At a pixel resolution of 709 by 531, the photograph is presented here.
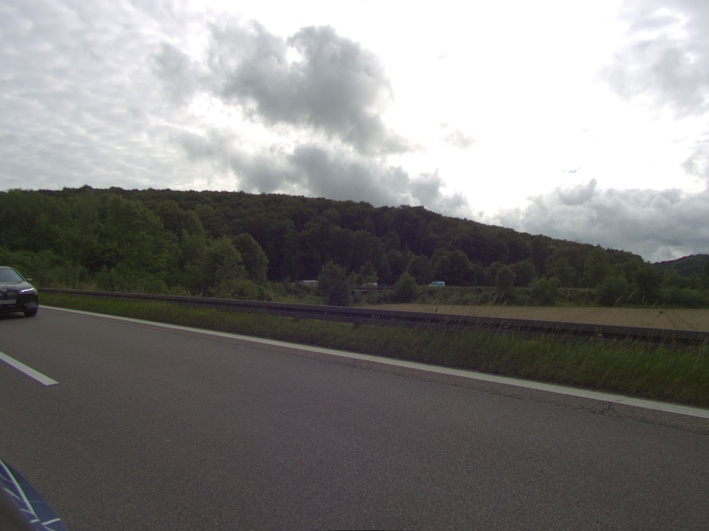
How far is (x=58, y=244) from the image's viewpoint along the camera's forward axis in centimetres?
7462

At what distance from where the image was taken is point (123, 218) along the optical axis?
7281cm

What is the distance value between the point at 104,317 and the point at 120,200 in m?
67.3

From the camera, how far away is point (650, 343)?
523 centimetres

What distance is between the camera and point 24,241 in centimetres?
6972

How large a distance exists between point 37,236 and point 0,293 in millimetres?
68843

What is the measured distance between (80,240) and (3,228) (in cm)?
1096

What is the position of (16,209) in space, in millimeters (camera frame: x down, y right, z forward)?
(-8622, -53033, 70848)

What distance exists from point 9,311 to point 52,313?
1.83 m

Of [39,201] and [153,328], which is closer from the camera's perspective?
[153,328]

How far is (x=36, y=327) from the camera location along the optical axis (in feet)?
39.3

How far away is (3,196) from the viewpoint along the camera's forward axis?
71.5 metres

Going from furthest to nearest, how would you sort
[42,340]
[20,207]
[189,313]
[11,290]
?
[20,207], [11,290], [189,313], [42,340]

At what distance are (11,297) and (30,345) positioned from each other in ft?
31.4

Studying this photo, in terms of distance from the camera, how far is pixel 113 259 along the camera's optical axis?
73.6 metres

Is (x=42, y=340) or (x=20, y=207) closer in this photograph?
(x=42, y=340)

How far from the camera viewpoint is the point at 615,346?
544 cm

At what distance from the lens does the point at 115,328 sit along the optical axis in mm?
11482

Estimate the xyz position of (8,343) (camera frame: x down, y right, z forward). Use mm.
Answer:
(1580, -7236, 9436)

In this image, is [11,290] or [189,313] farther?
[11,290]

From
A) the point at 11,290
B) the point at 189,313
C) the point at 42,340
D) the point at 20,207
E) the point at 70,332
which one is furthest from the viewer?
the point at 20,207

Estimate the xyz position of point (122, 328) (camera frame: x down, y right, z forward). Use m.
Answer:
(1.60, -6.07, 11.77)

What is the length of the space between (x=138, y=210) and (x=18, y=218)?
17.3 meters
